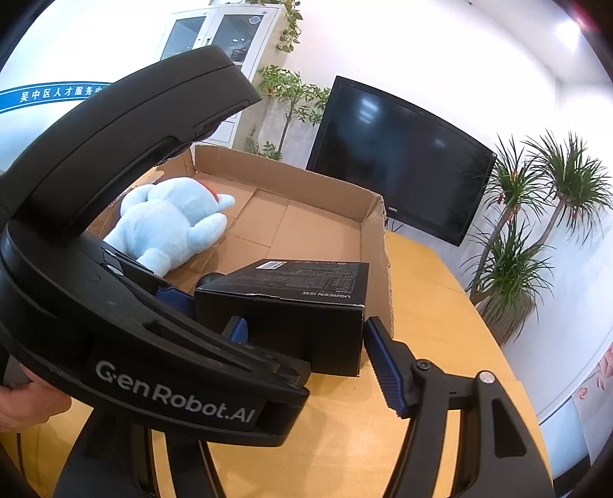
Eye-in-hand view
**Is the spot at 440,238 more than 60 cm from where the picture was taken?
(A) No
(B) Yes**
(B) Yes

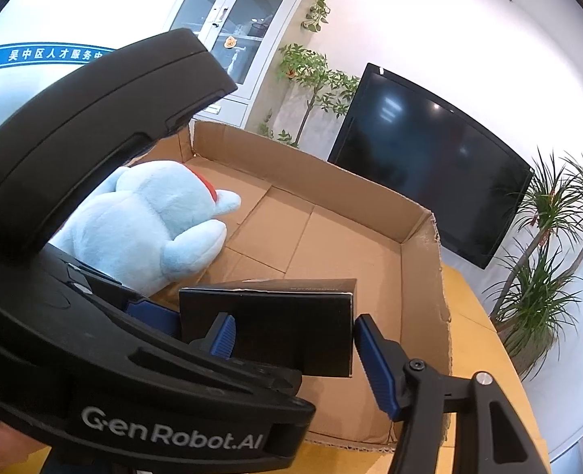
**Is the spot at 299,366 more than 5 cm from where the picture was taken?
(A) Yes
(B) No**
(A) Yes

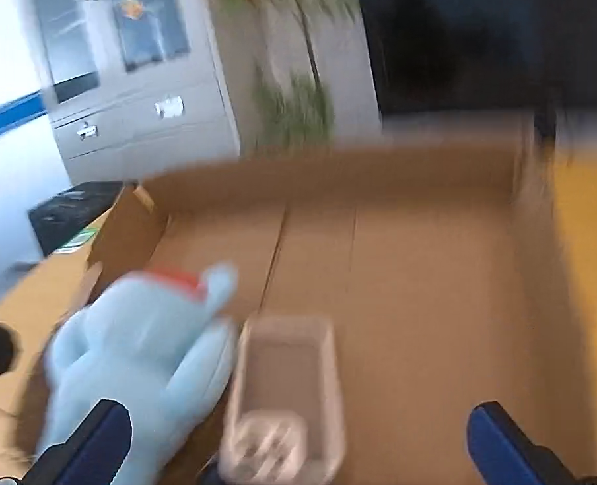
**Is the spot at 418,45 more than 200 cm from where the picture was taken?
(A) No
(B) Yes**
(A) No

